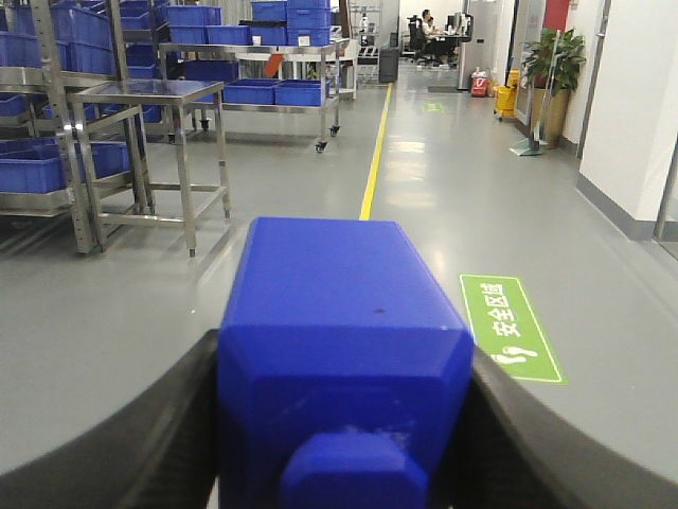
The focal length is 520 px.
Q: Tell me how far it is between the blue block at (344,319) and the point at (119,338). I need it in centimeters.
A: Around 203.5 cm.
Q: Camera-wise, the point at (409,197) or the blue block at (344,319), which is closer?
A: The closer one is the blue block at (344,319).
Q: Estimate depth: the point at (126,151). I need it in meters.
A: Estimated at 3.025 m.
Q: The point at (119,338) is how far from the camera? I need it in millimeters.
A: 1925 mm from the camera.
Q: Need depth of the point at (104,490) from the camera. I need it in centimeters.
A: That's 6.2 cm.
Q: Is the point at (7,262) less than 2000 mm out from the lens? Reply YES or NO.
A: NO.
